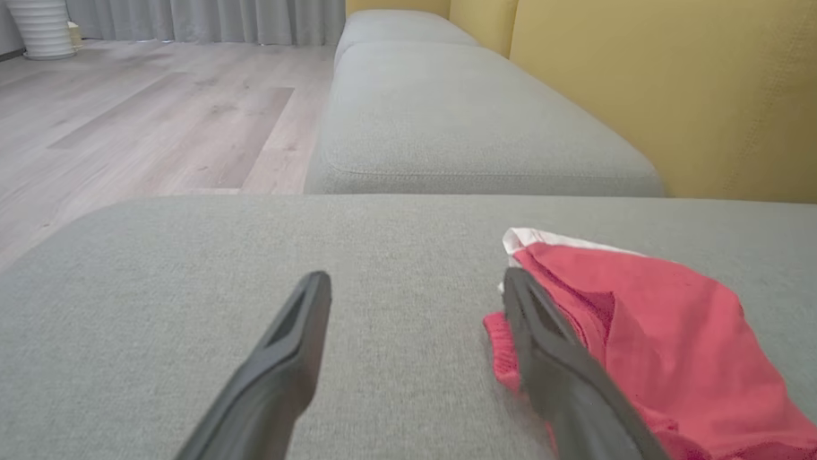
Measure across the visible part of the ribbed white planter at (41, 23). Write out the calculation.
True span ≈ 29.9 cm
Edges: (19, 32), (67, 14)
Span in pixels = √((67 - 19)² + (32 - 14)²) = 51 px
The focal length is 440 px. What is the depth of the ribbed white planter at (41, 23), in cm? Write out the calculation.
Distance from the camera = focal length · true span / span in pixels = 440 · 29.9 / 51 = 258.0 cm
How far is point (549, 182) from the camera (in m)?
0.640
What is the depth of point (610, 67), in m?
0.913
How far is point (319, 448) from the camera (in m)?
0.216
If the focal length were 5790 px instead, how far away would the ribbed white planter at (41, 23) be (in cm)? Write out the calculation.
Distance from the camera = focal length · true span / span in pixels = 5790 · 29.9 / 51 = 3394.5 cm
